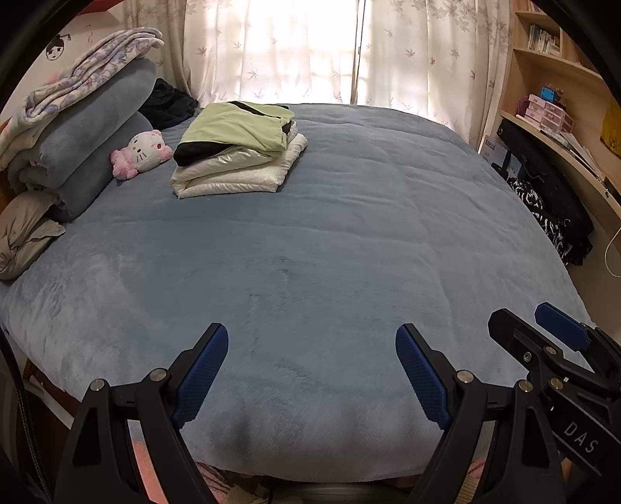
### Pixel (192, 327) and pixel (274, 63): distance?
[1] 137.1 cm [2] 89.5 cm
1

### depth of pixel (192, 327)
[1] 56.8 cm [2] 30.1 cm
2

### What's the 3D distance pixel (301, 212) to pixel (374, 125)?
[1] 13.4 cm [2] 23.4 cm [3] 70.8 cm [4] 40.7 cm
3

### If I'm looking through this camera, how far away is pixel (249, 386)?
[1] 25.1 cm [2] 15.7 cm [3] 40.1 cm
1

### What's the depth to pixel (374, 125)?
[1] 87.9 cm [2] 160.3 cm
1

